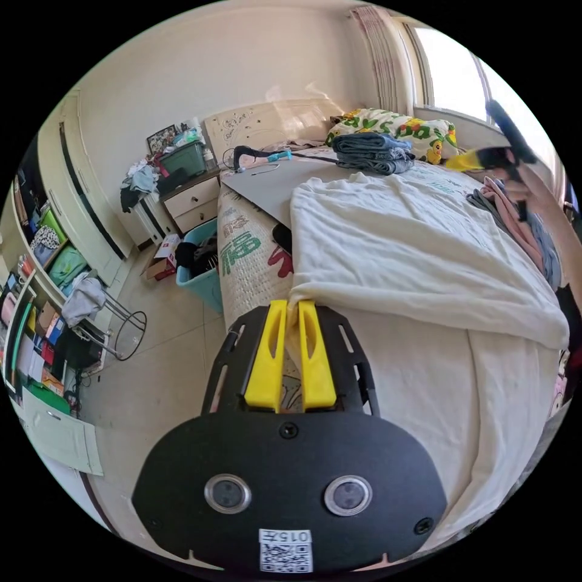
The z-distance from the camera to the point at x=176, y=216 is 1103 millimetres.
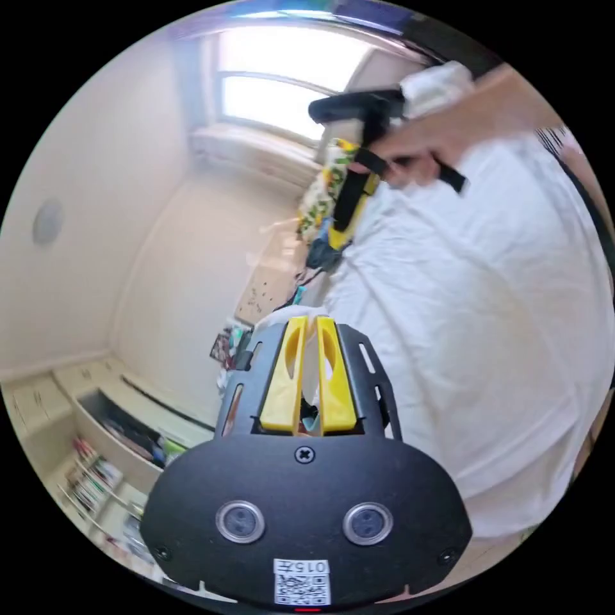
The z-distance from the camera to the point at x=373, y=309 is 307 millimetres.
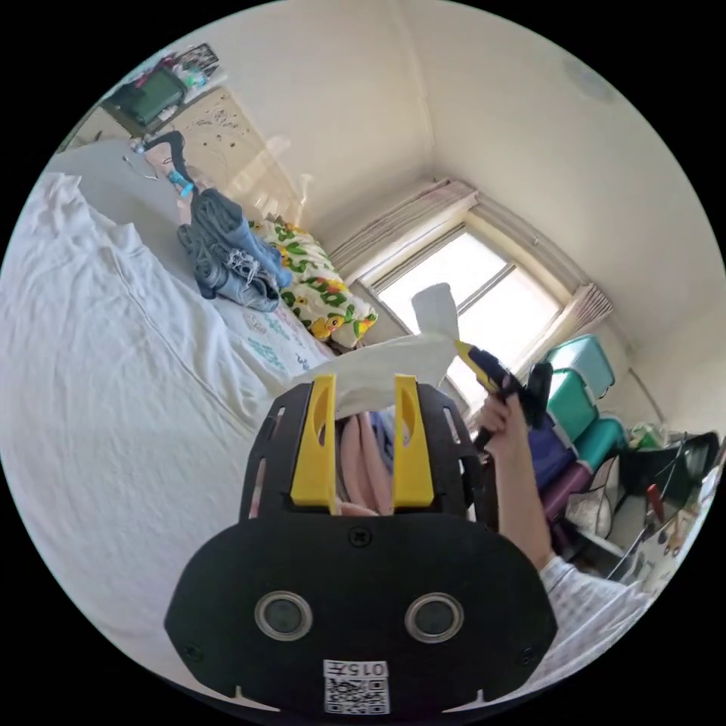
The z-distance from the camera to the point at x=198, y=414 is 147 millimetres.
